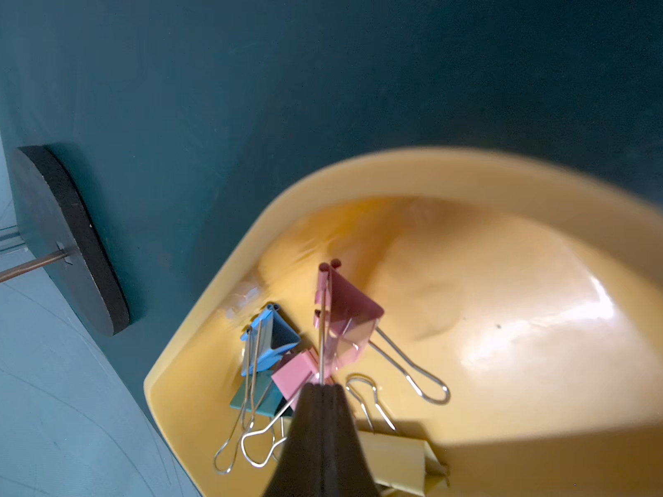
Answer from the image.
### Depth to the spot at pixel (544, 137), please.
Options: 3.4 inches | 1.7 inches
3.4 inches

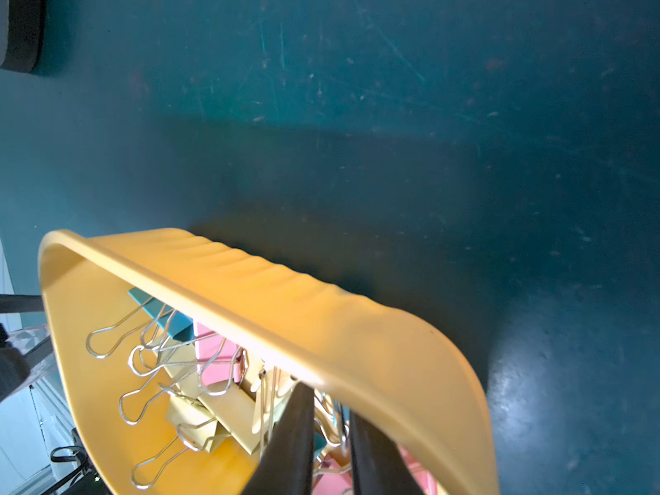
### Depth to the spot at pixel (565, 191), please.
Options: 3.7 inches | 2.0 inches
3.7 inches

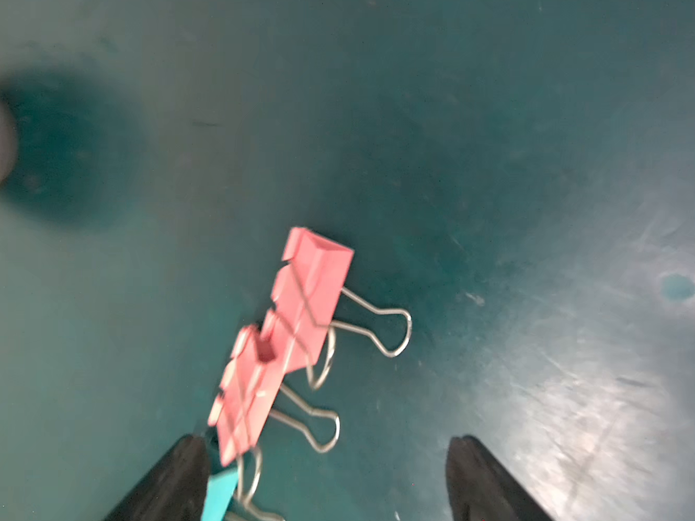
### Depth to the spot at pixel (659, 421), please.
Options: 2.6 inches | 0.6 inches | 5.3 inches | 1.2 inches
5.3 inches

